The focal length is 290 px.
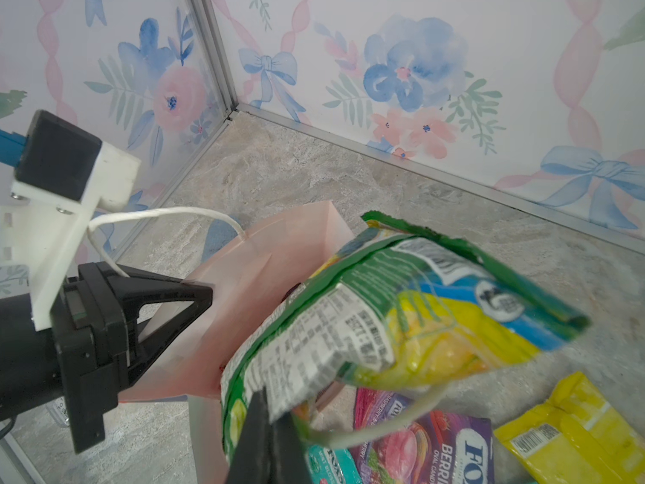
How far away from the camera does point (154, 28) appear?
0.465 metres

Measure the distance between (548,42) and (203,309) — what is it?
0.481m

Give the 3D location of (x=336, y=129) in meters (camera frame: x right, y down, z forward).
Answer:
(0.024, -0.224, 0.626)

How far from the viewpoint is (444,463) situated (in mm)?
357

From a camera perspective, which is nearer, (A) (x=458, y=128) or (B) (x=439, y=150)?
(A) (x=458, y=128)

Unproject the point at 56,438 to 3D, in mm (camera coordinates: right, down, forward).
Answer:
(-396, 277, 360)

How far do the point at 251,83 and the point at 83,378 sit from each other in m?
0.655

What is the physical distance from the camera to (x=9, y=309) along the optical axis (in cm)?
12.0

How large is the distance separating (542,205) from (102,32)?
74.8cm

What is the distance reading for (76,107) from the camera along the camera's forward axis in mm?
386

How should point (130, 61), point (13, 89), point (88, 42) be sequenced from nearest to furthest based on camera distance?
point (13, 89)
point (88, 42)
point (130, 61)

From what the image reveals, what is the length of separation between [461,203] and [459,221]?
1.38 inches

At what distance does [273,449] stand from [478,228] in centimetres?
52.9

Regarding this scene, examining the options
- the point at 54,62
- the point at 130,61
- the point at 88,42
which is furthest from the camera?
the point at 130,61

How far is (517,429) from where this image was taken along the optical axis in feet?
1.282

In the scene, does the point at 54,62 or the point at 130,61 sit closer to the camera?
the point at 54,62

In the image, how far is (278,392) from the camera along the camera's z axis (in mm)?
78

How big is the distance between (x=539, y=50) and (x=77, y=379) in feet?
1.794

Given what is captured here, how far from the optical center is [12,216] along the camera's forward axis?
107 mm

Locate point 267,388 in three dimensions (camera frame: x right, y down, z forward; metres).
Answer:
(-0.016, 0.040, 0.081)

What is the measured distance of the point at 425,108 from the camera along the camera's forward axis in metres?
0.518

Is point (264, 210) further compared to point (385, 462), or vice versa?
point (264, 210)

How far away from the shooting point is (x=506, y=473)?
383 millimetres
